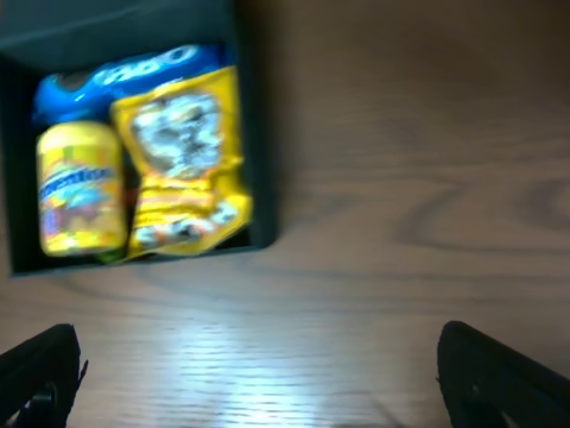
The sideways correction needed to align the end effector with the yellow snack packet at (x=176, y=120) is 0.059 m to the left.
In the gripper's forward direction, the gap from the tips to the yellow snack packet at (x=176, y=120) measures 0.220 m.
